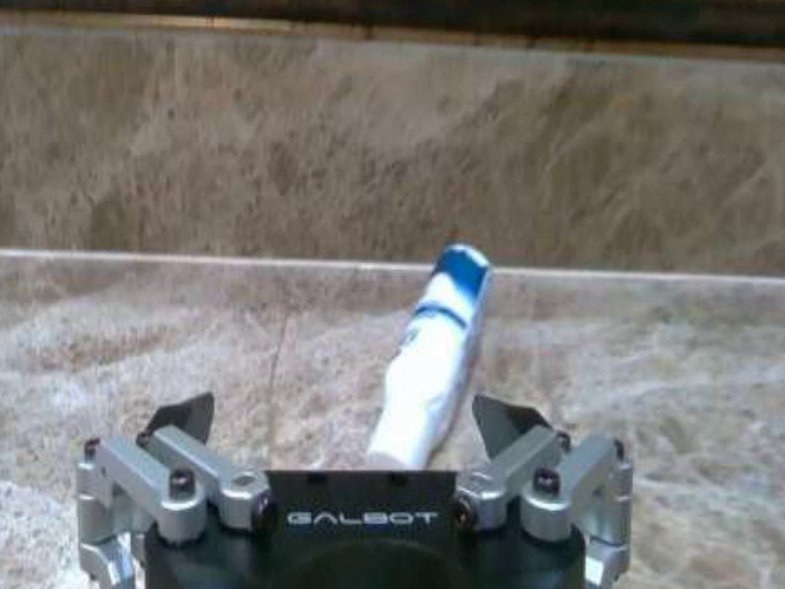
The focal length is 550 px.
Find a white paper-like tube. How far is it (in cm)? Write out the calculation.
Position in the image: (429, 368)
Opposite edges: (399, 350), (466, 372)
Size in the image = sqrt((466 - 399)^2 + (372 - 350)^2) = 71 px
True size ≈ 3.6 cm
Depth = focal length * true size / size in the image = 550 * 3.6 / 71 = 27.9 cm
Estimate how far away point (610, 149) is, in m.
0.377
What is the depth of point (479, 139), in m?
0.375
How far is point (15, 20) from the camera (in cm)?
35.2
